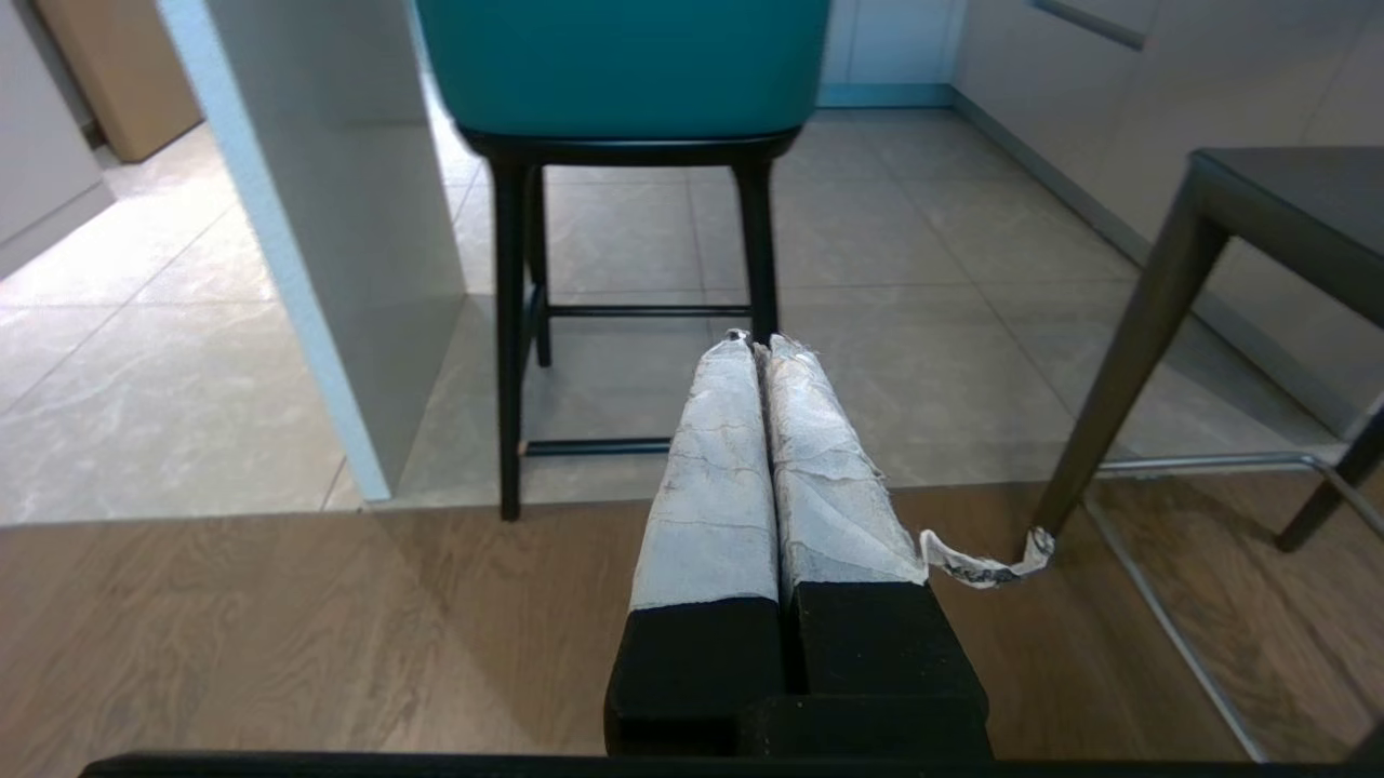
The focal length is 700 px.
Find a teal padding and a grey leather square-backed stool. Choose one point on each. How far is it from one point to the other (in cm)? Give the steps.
Teal padding: at (559, 68), depth: about 63.9 cm
Grey leather square-backed stool: at (1294, 198), depth: about 55.5 cm
Gap across the image: about 62.3 cm
Depth gap = 63.9 - 55.5 = 8.4 cm
Total distance = sqrt(gap across the image^2 + depth gap^2) = sqrt(62.3^2 + 8.4^2) = 62.9 cm
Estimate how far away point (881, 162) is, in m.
2.202
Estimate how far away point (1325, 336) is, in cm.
115.0
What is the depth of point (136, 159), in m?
2.153
